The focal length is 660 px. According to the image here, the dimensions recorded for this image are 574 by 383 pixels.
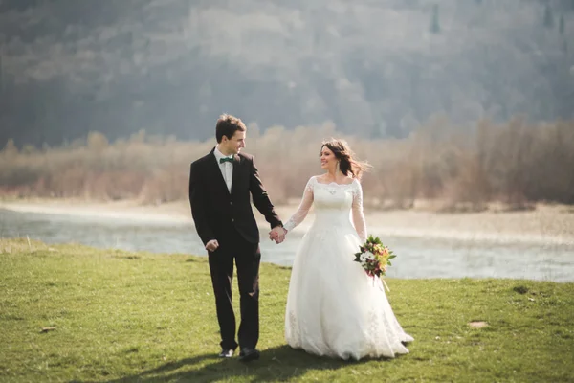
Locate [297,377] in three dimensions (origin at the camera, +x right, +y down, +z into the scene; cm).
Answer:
(12, 219, 775)

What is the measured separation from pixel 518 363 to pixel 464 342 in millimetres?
1253

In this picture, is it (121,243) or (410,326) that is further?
(121,243)

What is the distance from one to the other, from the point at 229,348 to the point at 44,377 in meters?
2.37

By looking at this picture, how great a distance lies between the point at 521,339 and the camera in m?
9.73

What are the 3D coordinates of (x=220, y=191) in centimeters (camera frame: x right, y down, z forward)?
(-85, 1, 838)

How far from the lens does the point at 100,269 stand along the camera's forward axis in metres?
17.4

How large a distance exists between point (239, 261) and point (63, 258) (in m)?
12.5

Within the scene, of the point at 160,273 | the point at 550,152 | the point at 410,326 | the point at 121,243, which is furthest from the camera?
the point at 550,152

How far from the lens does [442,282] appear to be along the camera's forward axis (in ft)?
50.1

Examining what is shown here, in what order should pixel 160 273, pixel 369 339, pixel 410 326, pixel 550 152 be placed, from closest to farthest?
pixel 369 339
pixel 410 326
pixel 160 273
pixel 550 152

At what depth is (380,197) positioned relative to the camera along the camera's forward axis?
64.4 m

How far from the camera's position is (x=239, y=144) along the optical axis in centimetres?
828

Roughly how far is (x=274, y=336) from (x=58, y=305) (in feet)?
17.3

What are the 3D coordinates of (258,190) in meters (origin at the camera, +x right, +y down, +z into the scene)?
(-0.37, -0.02, 8.67)

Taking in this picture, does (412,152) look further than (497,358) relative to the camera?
Yes

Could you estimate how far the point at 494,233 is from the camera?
4766cm

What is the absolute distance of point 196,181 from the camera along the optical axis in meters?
8.35

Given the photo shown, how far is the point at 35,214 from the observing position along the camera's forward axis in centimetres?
7712

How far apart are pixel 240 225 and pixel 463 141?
220ft

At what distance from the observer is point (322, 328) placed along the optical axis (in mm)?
8414

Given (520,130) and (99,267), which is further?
(520,130)

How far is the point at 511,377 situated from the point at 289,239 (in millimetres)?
34853
